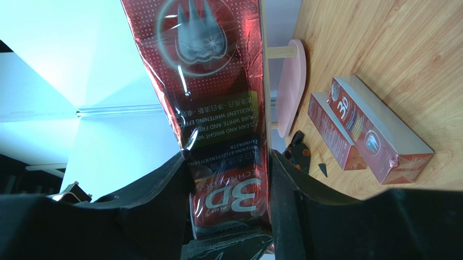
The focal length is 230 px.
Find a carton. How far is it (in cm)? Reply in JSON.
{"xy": [396, 152], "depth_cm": 26.3}
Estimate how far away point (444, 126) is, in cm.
24.5
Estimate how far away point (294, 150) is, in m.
0.677
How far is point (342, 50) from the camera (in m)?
0.447
